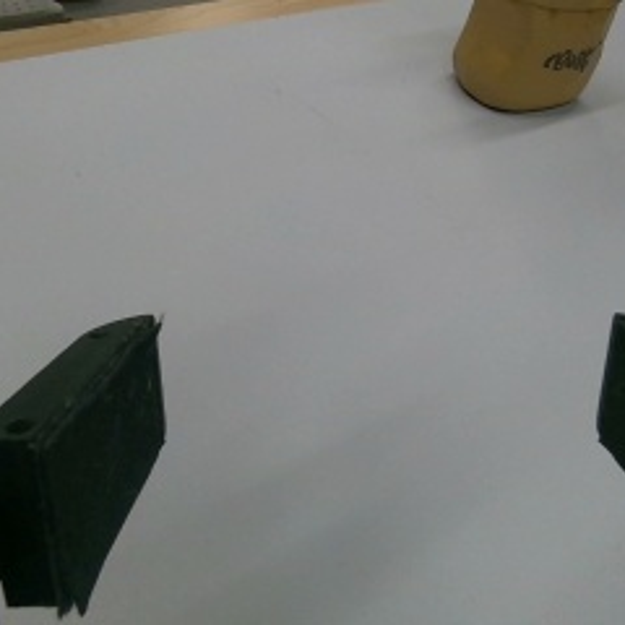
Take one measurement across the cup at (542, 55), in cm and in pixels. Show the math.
Physical span ≈ 8.2 cm
Edges: (454, 55), (600, 55)
Span in pixels = 600 - 454 = 146 px
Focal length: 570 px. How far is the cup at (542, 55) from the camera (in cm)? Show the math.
Distance = focal length · physical span / span in pixels = 570 · 8.2 / 146 = 32.0 cm
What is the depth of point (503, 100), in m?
0.33
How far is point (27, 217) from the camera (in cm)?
24.7
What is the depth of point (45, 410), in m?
0.07
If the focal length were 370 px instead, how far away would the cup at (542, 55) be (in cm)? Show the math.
Distance = focal length · physical span / span in pixels = 370 · 8.2 / 146 = 20.8 cm
